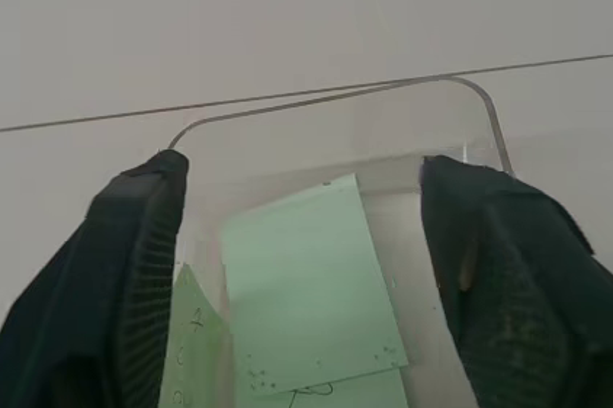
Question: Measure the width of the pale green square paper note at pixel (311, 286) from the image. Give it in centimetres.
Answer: 5.2

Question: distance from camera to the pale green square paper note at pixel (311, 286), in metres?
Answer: 0.193

